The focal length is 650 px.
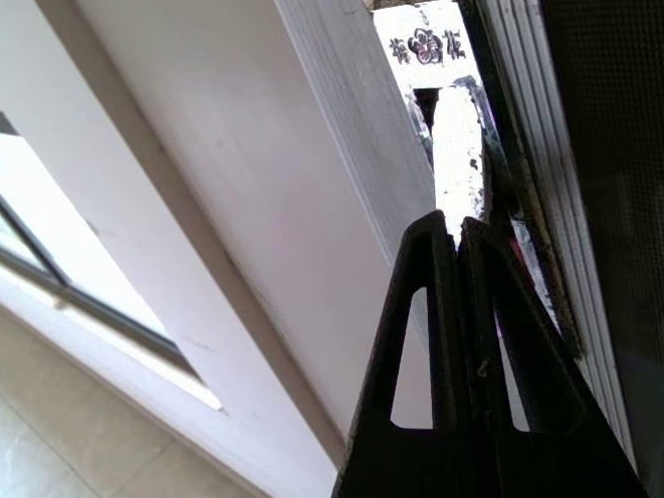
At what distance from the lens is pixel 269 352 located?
3.494 feet

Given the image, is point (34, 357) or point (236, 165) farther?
point (34, 357)

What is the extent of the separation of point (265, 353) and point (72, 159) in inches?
17.13

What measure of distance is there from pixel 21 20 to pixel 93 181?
30.2 centimetres

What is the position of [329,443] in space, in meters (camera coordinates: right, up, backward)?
(-0.001, -0.354, -1.186)

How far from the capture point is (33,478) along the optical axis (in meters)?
2.471

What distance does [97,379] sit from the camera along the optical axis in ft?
9.234

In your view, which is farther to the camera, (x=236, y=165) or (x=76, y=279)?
(x=76, y=279)

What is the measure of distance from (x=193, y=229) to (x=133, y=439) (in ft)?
5.817

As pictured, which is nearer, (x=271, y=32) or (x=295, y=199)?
(x=271, y=32)

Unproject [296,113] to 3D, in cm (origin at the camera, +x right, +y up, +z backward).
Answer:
(-3.0, 12.3, -59.6)

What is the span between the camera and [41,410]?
277.9 cm

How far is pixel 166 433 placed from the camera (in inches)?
95.52

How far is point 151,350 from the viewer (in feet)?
6.314

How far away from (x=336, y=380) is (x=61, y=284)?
176.9 cm

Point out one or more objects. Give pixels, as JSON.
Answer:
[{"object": "shiny metal latch", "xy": [458, 143]}]

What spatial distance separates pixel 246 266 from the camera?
955 millimetres

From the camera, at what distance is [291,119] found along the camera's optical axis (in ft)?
2.012
